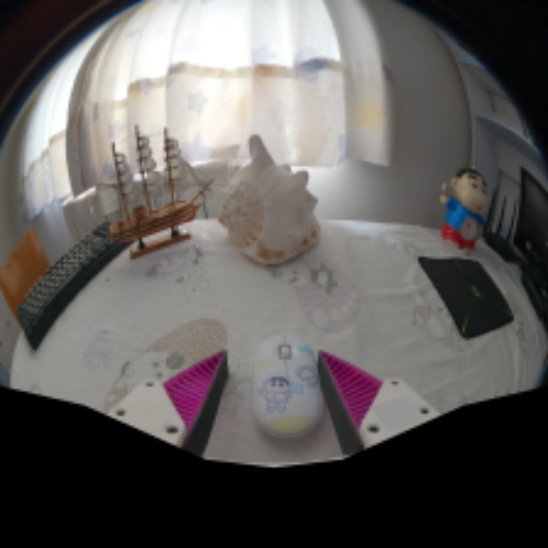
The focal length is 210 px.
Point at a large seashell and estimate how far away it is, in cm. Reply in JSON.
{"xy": [267, 209], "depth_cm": 30.7}
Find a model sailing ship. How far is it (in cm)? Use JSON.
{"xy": [167, 209], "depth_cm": 35.0}
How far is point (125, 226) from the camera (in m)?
0.301
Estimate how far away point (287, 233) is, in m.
0.318
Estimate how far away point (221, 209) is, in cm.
36.2
